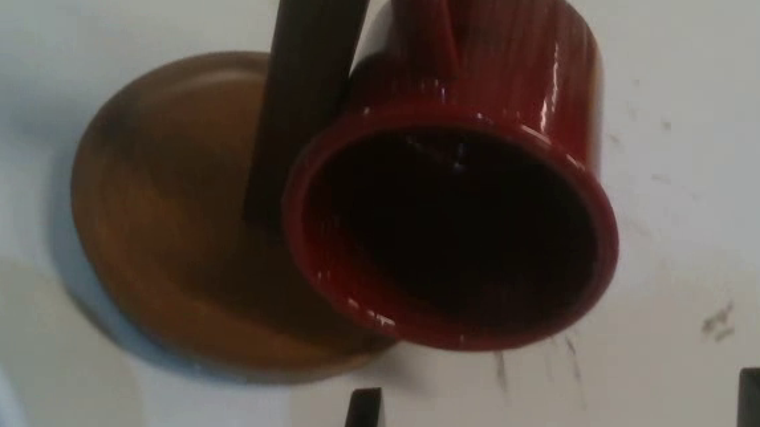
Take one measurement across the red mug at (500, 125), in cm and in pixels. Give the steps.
True size ≈ 12.2 cm
Edge pixels: (395, 336), (564, 0)
Apparent size = sqrt((564 - 395)^2 + (336 - 0)^2) = 376 px
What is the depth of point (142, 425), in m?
0.27
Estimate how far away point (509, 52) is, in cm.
22.9
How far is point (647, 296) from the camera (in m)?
0.36
